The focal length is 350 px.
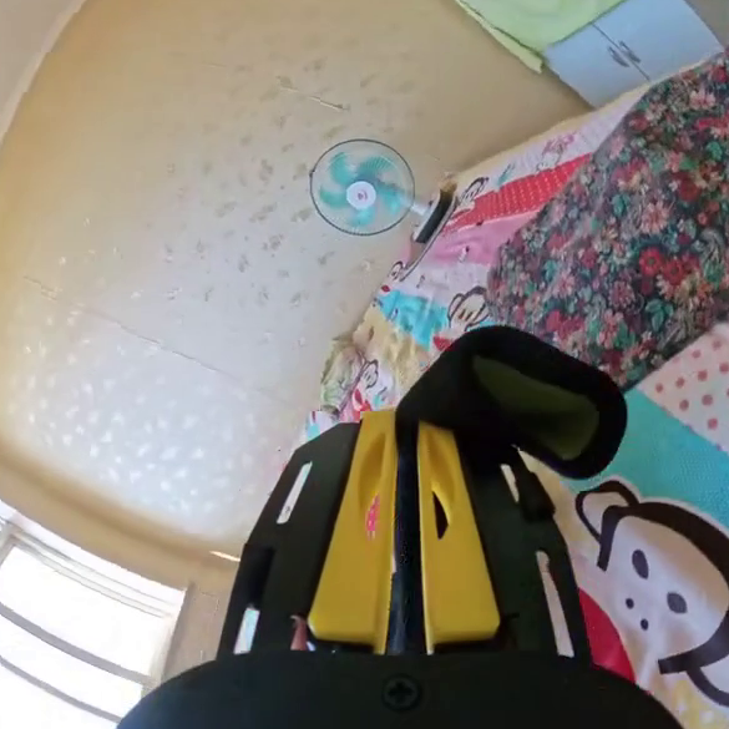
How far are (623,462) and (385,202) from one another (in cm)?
110.3

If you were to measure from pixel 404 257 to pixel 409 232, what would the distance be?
0.123 m

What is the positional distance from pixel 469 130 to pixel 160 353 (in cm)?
161.2

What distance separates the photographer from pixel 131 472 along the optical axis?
5.481 feet

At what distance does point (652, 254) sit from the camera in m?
0.240

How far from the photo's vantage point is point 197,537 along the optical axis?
1854mm

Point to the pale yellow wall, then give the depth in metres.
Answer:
(151, 224), 1.299 metres

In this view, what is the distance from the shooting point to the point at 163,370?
1.507 meters

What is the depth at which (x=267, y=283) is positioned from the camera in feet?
4.666

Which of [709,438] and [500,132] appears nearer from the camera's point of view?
[709,438]

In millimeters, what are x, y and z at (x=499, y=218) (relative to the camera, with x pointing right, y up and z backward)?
(263, 304, -651)

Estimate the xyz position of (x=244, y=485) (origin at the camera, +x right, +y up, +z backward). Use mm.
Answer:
(-656, -625, -1744)

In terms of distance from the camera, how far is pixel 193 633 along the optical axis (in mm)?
1409

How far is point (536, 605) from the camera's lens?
0.166 feet

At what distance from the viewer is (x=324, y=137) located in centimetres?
123.0

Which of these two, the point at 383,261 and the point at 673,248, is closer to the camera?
the point at 673,248

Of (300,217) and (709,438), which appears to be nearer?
(709,438)

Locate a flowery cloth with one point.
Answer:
[698, 198]

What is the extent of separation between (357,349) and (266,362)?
1.615ft

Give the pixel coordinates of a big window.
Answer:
[15, 673]
